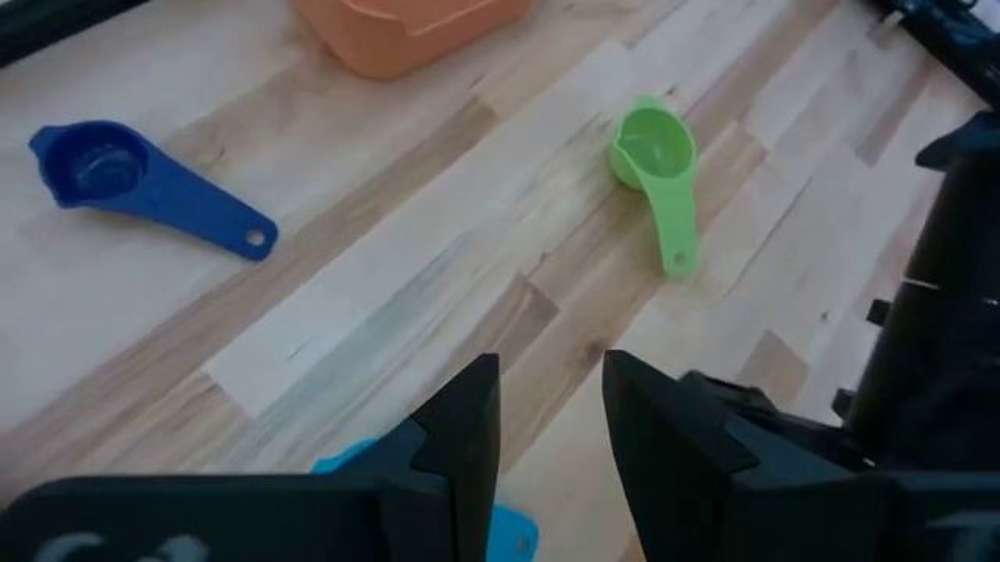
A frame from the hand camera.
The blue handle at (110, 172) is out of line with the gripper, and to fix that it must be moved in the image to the right.
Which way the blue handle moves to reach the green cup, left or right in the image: right.
